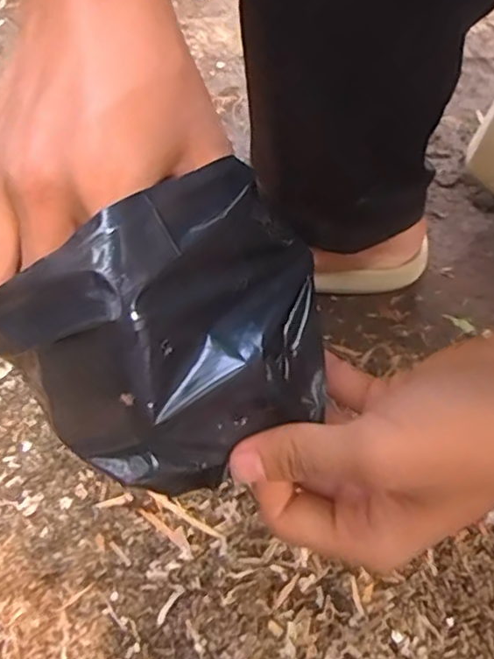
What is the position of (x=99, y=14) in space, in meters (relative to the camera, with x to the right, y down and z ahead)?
(-0.053, -0.114, 0.220)

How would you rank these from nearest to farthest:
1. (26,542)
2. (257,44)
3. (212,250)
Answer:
1. (212,250)
2. (257,44)
3. (26,542)

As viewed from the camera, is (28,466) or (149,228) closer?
(149,228)

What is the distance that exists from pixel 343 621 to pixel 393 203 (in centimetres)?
25.7

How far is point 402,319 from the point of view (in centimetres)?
50.7

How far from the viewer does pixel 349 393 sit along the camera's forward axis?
0.28 meters

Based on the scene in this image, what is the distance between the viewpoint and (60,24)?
0.720ft

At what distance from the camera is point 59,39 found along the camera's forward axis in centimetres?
21.9

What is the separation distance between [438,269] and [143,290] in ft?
1.26

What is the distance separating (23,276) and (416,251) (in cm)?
35.5

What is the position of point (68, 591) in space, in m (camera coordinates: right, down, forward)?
(-0.110, 0.161, 0.395)

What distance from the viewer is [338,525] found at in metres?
0.24

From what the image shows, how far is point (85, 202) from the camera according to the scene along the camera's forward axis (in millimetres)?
202

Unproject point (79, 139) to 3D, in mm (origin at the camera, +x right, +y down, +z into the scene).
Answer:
(-56, -64, 206)

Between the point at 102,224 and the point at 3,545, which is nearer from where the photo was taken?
the point at 102,224

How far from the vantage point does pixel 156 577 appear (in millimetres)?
389

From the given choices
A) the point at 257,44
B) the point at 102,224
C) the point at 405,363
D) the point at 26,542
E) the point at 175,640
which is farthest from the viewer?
the point at 405,363

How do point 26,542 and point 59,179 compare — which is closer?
point 59,179

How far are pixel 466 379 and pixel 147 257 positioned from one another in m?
0.12

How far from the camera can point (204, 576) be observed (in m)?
0.38

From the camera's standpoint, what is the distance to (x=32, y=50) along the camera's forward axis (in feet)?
0.74

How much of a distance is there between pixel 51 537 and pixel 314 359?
235 millimetres

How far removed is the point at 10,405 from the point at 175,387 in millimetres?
274
